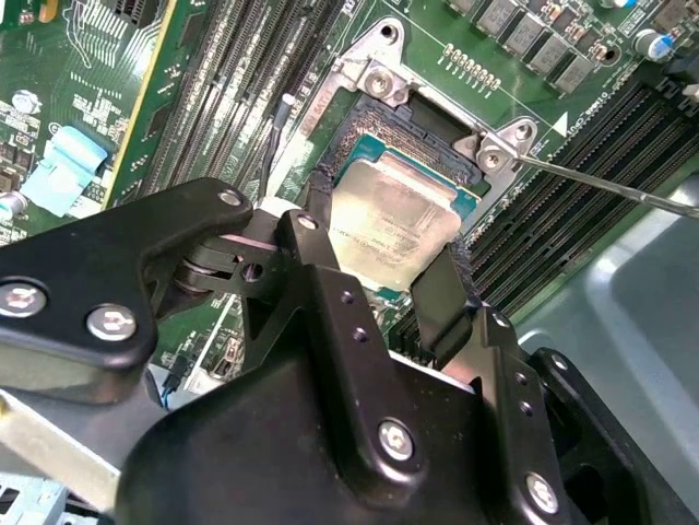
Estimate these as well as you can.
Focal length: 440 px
Operator: Tell me the distance between the camera and the spot at column 394, row 308. I need it in cm.
Robot: About 19.5 cm.
Operator: Tell me the distance between the camera and the spot at column 347, row 237. I need it in cm.
Robot: About 14.6 cm.
Operator: Tell me the distance between the camera and the spot at column 572, row 469. I need it in cm.
Robot: About 9.5 cm.
Operator: Tell me the distance between the camera and the spot at column 177, row 318. I need it in cm.
Robot: About 20.4 cm.
